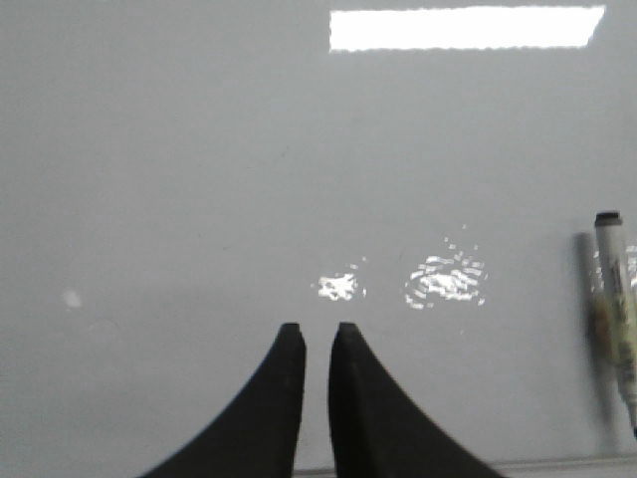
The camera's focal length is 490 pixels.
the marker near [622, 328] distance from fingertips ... 10.0 inches
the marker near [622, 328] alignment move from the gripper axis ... right: 7.2 inches / down: 3.6 inches
